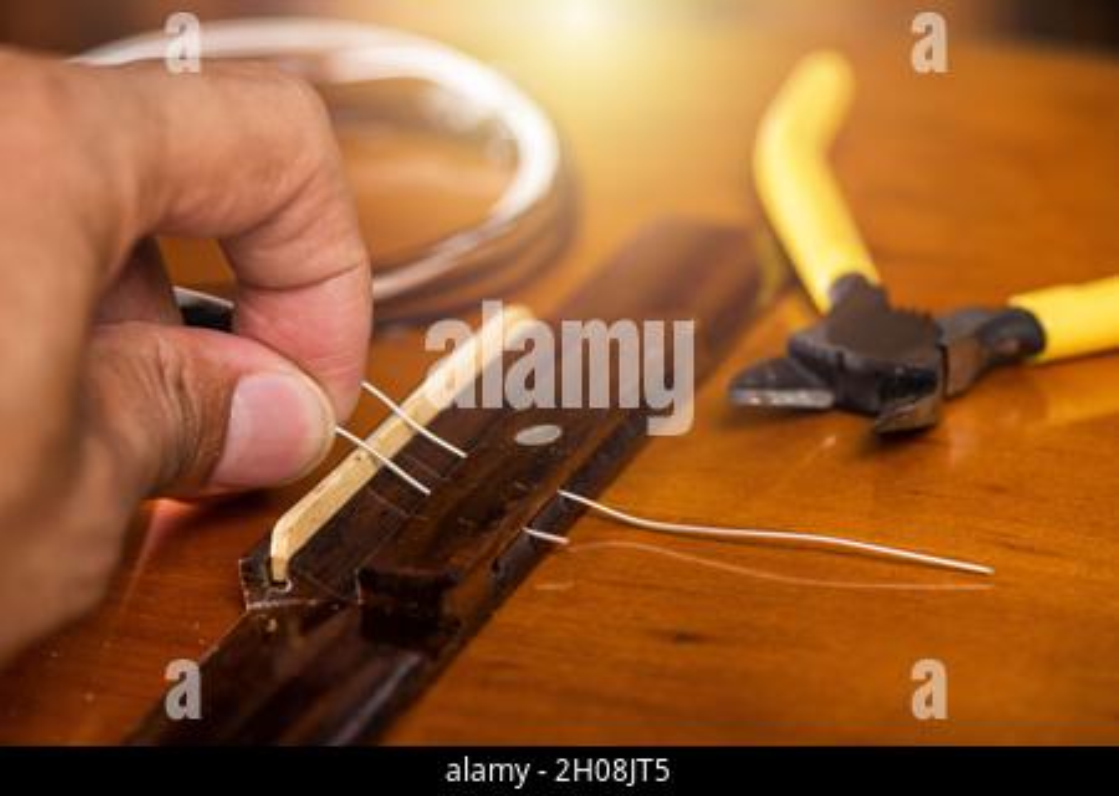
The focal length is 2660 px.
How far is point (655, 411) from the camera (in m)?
0.456
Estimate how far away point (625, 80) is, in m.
0.642
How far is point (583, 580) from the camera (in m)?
0.410
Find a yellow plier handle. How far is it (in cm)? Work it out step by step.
Pixel: (809, 175)
Endpoints: (801, 60), (821, 312)
Size in pixels = √((821 − 801)² + (312 − 60)²) = 253 px
Physical size ≈ 5.0 cm
Depth = focal length × physical size / size in pixels = 2660 × 5.0 / 253 = 52.6 cm
